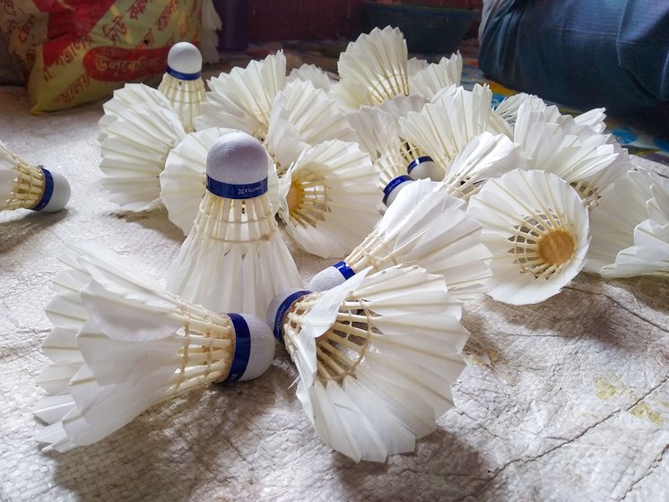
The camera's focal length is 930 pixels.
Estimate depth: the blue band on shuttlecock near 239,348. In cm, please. 37.7 centimetres
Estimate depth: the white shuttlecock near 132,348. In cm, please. 33.2 centimetres
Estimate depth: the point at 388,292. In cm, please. 36.0 centimetres
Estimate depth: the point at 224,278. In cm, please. 41.0 centimetres
